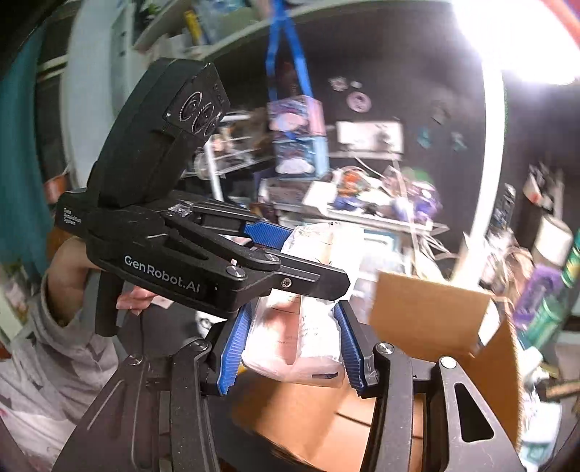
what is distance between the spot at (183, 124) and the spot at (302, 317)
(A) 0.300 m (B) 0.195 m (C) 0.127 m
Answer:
C
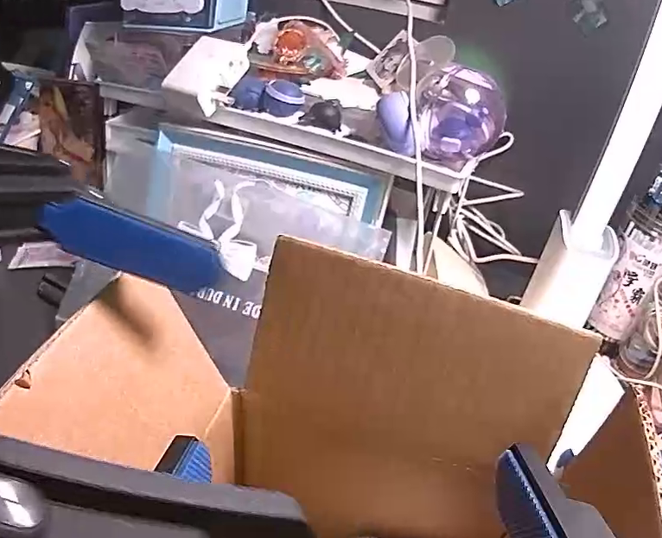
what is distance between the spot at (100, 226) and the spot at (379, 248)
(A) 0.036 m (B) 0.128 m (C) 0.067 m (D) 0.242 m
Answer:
D
